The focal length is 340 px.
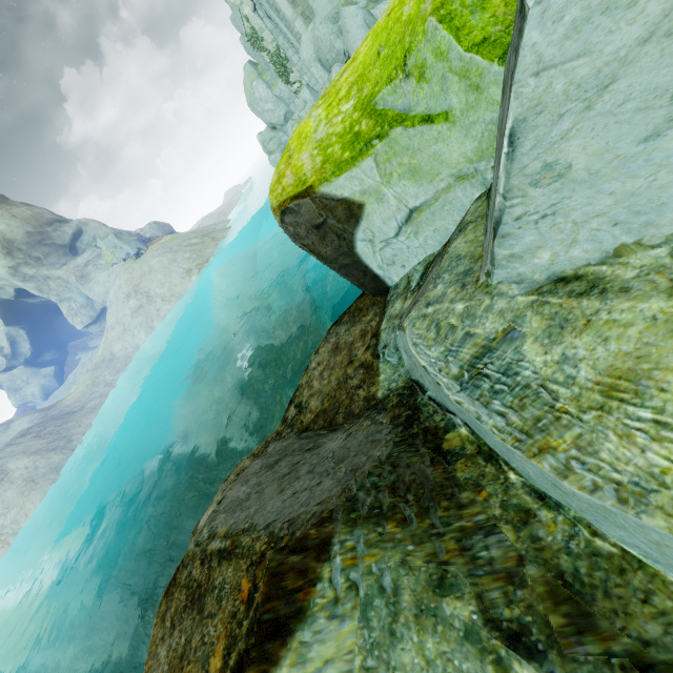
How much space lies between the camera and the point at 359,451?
1974mm

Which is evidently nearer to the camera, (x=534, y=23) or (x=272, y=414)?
(x=534, y=23)

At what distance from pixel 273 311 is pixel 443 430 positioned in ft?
74.7

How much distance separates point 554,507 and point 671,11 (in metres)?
1.46

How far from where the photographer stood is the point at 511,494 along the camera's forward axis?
128 centimetres

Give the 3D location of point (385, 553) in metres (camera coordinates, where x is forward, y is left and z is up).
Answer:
(1.30, -0.19, -0.84)

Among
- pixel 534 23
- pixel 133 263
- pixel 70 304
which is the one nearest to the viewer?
pixel 534 23

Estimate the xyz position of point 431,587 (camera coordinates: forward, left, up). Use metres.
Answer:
(1.15, -0.32, -0.86)

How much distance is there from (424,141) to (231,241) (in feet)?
144

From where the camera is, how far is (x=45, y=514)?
2341 centimetres

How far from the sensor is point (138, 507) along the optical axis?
69.9ft

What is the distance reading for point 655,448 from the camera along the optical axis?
904 millimetres

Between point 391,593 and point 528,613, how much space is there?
0.44 m

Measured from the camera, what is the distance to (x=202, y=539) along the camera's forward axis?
2043mm

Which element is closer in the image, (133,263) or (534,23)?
(534,23)

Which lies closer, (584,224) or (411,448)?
(584,224)

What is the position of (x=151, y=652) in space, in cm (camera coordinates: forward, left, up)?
(175, 96, -164)

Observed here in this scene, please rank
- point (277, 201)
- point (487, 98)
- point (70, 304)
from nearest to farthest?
1. point (487, 98)
2. point (277, 201)
3. point (70, 304)

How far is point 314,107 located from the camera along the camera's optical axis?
351 cm

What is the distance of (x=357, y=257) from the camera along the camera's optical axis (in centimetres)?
324

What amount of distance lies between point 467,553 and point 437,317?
1.10 metres

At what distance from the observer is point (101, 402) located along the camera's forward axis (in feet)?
107

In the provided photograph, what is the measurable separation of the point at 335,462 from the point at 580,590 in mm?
1268
